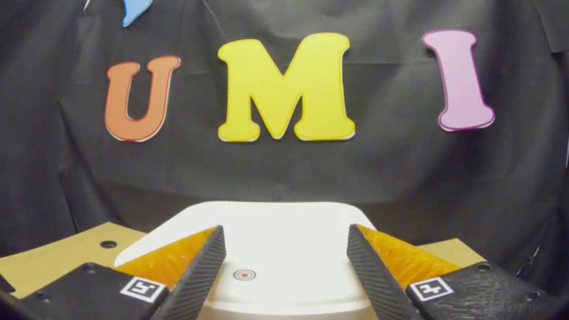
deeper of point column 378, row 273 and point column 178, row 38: Point column 178, row 38
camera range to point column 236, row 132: 623 mm
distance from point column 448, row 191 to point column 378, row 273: 572 mm
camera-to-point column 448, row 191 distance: 534 mm
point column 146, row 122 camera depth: 662 mm
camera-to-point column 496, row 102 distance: 450 mm
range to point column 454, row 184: 527 mm
